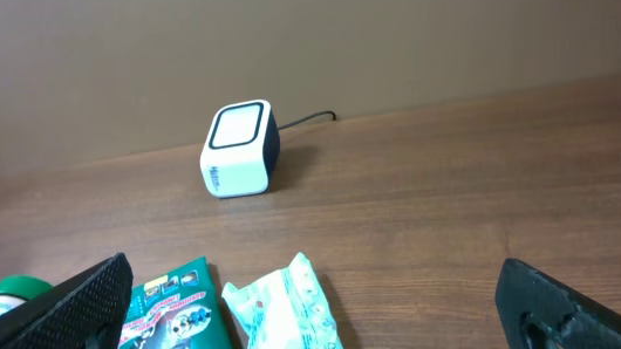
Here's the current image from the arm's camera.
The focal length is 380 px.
Measure the width of the white barcode scanner from the image.

Around 0.103m.

I want to know how far the white barcode scanner at 243,143 is from the small jar at 16,289.

Around 0.267m.

Guess how far the white barcode scanner is from the lens.

Around 0.493m.

